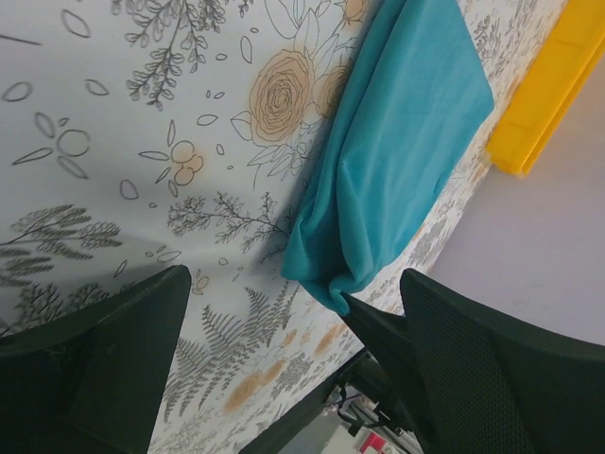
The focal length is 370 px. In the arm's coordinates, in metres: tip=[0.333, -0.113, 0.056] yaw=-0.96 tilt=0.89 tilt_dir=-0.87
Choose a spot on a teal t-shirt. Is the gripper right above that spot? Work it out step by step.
Teal t-shirt: pixel (397, 161)
Spot straight below the gripper: (221, 227)
Gap right in the picture: about 0.125 m
Gap up in the picture: about -0.020 m (as if seen from straight overhead; perspective puts the point's pixel above the landing spot)
Picture right, in the arm's axes = (cos(yaw), sin(yaw)) = (cos(-0.96), sin(-0.96)) = (0.574, -0.819)
Picture up, in the arm's axes = (-sin(yaw), cos(yaw)) = (0.819, 0.574)
Move = gap right * picture right + gap up * picture up = 0.125 * (0.574, -0.819) + (-0.020) * (0.819, 0.574) = (0.055, -0.114) m
Goal = tip + move = (0.333, -0.113) + (0.055, -0.114) = (0.388, -0.227) m
Distance to move = sqrt(0.055^2 + (-0.114)^2) = 0.127 m
Lined up (within 0.02 m)? 0.127 >= 0.02, so no
